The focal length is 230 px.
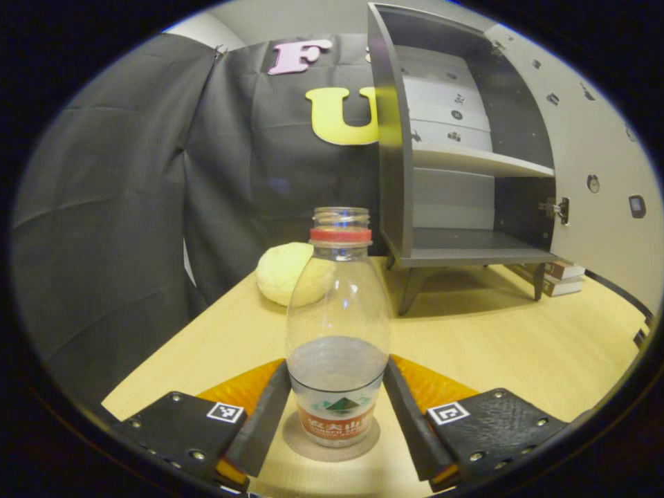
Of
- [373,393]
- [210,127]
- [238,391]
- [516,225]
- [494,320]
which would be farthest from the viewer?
[210,127]

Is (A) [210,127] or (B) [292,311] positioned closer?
(B) [292,311]

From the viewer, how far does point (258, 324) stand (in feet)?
1.268

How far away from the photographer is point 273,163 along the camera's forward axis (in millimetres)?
719

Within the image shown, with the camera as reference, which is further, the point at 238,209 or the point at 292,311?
the point at 238,209

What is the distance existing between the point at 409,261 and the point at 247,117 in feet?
2.807

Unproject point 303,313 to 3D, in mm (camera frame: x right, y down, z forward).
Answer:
(-15, 37, 107)

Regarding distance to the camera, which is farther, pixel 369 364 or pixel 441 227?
pixel 441 227

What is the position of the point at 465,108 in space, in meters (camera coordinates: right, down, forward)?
(0.432, -0.531, 0.482)

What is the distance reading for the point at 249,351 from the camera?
0.304 meters

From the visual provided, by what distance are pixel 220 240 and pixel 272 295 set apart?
499 millimetres

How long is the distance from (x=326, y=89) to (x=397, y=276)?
840mm

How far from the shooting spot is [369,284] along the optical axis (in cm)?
10.8

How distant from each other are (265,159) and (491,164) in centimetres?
70.8

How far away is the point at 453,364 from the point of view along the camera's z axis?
0.822 feet

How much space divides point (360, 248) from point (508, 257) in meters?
0.380

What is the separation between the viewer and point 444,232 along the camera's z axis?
1.753 ft

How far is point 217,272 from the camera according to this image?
0.831m

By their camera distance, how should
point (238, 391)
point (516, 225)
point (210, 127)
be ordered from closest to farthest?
point (238, 391)
point (516, 225)
point (210, 127)

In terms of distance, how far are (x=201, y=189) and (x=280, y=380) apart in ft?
2.859

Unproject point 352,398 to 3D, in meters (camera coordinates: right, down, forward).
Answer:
(0.011, 0.097, 0.099)

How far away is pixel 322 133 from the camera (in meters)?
0.686

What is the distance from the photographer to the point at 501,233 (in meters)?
0.510
